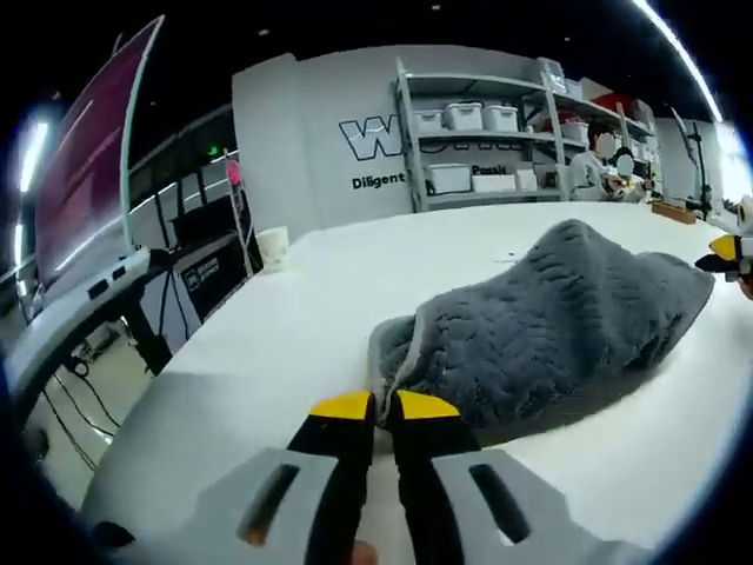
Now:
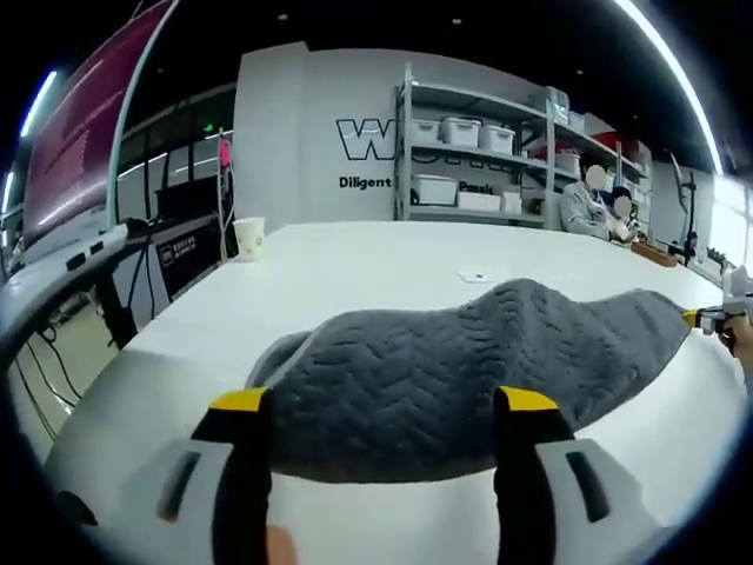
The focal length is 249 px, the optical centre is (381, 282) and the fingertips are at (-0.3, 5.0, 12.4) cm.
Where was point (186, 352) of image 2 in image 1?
[227, 368]
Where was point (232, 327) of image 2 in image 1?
[271, 337]
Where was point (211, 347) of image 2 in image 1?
[252, 360]
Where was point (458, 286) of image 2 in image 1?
[494, 266]
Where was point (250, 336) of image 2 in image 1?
[291, 343]
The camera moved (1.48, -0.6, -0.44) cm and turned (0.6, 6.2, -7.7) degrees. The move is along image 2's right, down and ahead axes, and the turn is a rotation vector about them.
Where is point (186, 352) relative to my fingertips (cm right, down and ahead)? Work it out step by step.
Same point in image 1: (227, 368)
Lens distortion: too large to triangulate
Depth ~ 19.1 cm
Right of the camera ~ -20.1 cm
Down from the camera ~ 7.2 cm
Offset = (right, down, depth) - fingertips = (-20.1, 7.2, 19.1) - (-0.3, 5.0, 12.4) = (-19.8, 2.2, 6.7) cm
Between the fingers? no
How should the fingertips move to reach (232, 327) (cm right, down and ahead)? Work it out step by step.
Same point in image 1: (271, 337)
Lens distortion: too large to triangulate
Depth ~ 24.3 cm
Right of the camera ~ -16.9 cm
Down from the camera ~ 5.2 cm
Offset = (right, down, depth) - fingertips = (-16.9, 5.2, 24.3) - (-0.3, 5.0, 12.4) = (-16.6, 0.2, 11.9) cm
Between the fingers? no
